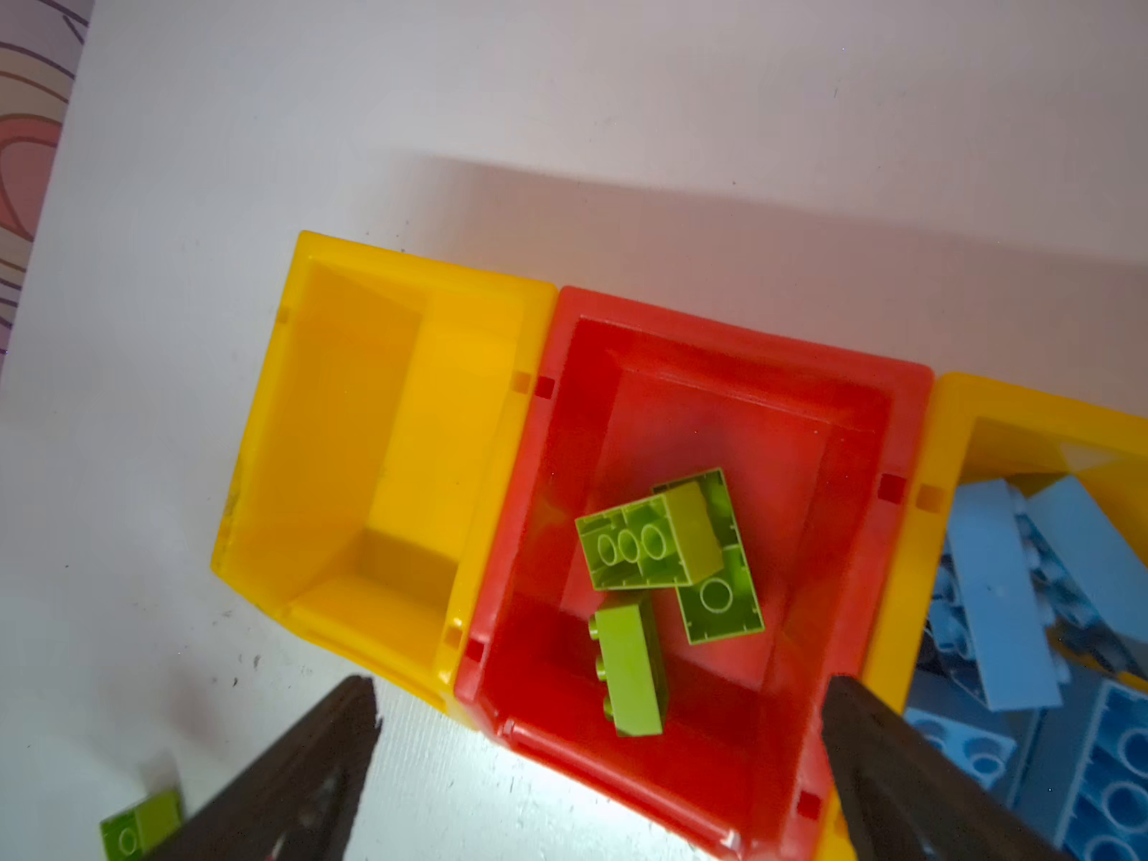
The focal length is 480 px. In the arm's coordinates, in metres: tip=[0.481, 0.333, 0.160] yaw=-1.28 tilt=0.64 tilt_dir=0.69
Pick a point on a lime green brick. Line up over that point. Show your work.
Lime green brick: pixel (651, 545)
Spot straight below the gripper: (673, 576)
Offset right in the picture ≈ -0.003 m
Offset up in the picture ≈ 0.019 m
Picture right, in the arm's axes = (cos(yaw), sin(yaw)) = (cos(-1.28), sin(-1.28)) = (0.287, -0.958)
Picture up, in the arm's axes = (-sin(yaw), cos(yaw)) = (0.958, 0.287)
Move = offset right * picture right + offset up * picture up = -0.003 * (0.287, -0.958) + 0.019 * (0.958, 0.287) = (0.017, 0.008) m
Target = tip + move = (0.481, 0.333) + (0.017, 0.008) = (0.498, 0.341) m
Distance to move = sqrt(0.017^2 + 0.008^2) = 0.019 m
Lined up before the move (within 0.02 m)? 0.019 < 0.02, so yes
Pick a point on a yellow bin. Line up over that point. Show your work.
Yellow bin: pixel (407, 342)
Spot straight below the gripper: (673, 576)
Offset right in the picture ≈ -0.144 m
Offset up in the picture ≈ 0.116 m
Picture right, in the arm's axes = (cos(yaw), sin(yaw)) = (cos(-1.28), sin(-1.28)) = (0.287, -0.958)
Picture up, in the arm's axes = (-sin(yaw), cos(yaw)) = (0.958, 0.287)
Move = offset right * picture right + offset up * picture up = -0.144 * (0.287, -0.958) + 0.116 * (0.958, 0.287) = (0.070, 0.171) m
Target = tip + move = (0.481, 0.333) + (0.070, 0.171) = (0.551, 0.504) m
Distance to move = sqrt(0.070^2 + 0.171^2) = 0.185 m
Lined up before the move (within 0.02 m)? 0.185 >= 0.02, so no
